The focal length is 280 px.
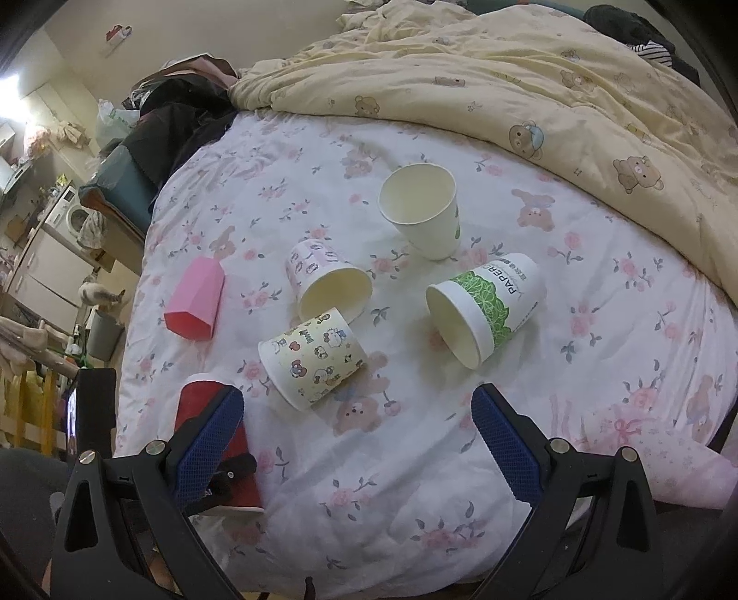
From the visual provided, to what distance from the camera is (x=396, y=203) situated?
247 millimetres

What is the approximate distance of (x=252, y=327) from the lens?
309 millimetres

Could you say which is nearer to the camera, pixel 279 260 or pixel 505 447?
pixel 505 447

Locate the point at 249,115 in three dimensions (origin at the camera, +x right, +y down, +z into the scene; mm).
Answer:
(-343, -607, 704)

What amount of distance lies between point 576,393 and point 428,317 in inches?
5.93

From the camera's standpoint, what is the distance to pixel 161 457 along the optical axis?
0.059 metres

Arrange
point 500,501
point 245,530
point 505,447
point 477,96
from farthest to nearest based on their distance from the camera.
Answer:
1. point 477,96
2. point 245,530
3. point 500,501
4. point 505,447

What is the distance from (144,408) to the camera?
0.284m

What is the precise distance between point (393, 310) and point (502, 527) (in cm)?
21.5

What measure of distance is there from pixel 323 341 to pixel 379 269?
0.390 ft

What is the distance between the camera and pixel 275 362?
20.4 centimetres

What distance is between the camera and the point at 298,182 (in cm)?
41.9

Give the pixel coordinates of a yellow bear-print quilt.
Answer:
(531,79)

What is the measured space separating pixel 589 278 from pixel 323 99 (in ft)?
1.824

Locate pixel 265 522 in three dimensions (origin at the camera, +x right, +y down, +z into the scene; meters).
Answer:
(-0.081, 0.190, 0.188)

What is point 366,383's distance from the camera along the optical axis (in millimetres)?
240

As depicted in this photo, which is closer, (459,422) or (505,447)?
(505,447)

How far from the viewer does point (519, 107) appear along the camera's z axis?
260 mm
